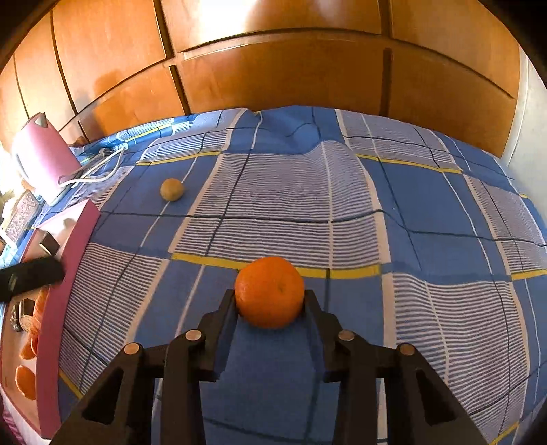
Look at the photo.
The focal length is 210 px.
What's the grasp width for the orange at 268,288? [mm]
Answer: Maybe 36 millimetres.
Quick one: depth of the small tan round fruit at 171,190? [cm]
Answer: About 20.5 centimetres from the camera.
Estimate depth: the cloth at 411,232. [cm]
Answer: Its depth is about 14.9 centimetres.
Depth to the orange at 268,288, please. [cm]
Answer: The orange at 268,288 sits about 10.3 centimetres away.
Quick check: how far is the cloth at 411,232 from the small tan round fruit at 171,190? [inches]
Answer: I'd say 9.3 inches.
